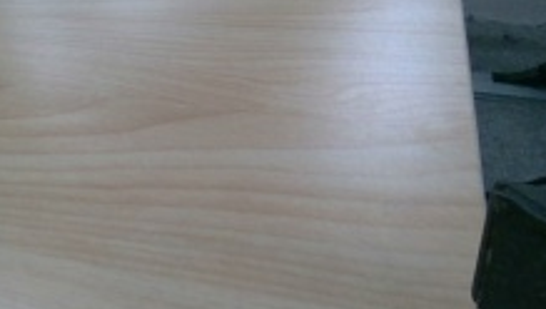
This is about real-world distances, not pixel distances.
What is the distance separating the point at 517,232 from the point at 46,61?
225 millimetres

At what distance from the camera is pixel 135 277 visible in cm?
16.4

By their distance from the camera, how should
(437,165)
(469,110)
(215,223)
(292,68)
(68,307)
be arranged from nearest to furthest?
(68,307) → (215,223) → (437,165) → (469,110) → (292,68)

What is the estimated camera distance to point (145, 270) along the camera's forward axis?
16.6cm

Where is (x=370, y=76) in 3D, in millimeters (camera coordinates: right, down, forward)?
(41, -34, 245)

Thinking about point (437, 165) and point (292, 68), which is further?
point (292, 68)

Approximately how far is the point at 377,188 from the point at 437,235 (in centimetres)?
2.6

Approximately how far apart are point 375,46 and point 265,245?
128mm

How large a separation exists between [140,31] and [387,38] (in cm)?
12.0

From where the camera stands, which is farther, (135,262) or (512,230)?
(135,262)

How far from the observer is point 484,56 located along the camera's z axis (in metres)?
1.596

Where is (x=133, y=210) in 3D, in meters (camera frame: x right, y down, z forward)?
(-0.049, 0.020, 0.184)

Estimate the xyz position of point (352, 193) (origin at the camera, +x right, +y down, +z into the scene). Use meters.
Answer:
(0.026, 0.014, 0.194)

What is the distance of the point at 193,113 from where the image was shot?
224mm

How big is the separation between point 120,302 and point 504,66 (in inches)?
61.89

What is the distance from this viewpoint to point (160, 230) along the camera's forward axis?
7.01 inches

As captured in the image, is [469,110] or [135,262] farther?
[469,110]

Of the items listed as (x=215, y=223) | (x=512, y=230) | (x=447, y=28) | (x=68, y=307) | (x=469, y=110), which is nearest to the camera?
(x=512, y=230)

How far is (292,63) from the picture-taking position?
0.829 ft

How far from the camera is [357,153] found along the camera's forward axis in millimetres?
208

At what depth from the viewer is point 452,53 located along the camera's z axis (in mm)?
258

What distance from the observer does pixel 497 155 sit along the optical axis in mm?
1301

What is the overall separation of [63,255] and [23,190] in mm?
37
